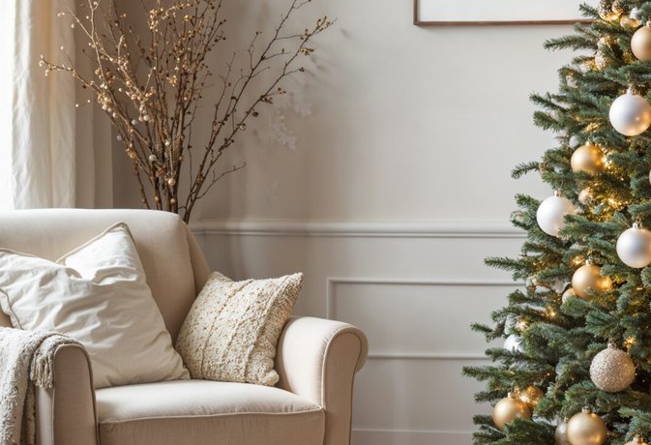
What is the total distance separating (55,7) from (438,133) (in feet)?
4.11

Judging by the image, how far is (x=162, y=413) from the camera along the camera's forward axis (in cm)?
344

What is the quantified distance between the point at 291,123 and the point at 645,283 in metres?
1.53

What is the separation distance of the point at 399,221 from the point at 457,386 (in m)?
0.56

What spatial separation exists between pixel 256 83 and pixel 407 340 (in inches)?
38.1

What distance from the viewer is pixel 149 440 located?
3.42 meters

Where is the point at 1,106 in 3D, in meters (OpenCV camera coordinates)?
(-0.95, -0.34, 4.22)

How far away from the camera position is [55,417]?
10.9 ft

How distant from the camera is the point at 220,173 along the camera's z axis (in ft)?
15.4

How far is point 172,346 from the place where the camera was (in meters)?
3.94

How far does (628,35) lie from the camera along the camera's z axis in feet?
11.8

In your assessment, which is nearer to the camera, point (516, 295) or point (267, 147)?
point (516, 295)

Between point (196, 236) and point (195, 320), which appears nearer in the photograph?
point (195, 320)

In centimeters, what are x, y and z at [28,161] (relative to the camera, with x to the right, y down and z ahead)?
(-87, -18, 423)

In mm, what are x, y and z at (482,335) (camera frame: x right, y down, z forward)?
(499, 358, 4493)

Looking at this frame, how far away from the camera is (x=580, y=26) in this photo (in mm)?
3756

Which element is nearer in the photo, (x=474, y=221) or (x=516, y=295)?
(x=516, y=295)

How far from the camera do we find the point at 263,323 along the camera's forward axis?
3.85 metres

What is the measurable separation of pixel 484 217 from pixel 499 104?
0.36 m

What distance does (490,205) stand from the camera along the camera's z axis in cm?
447

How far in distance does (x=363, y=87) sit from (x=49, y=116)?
0.99 meters
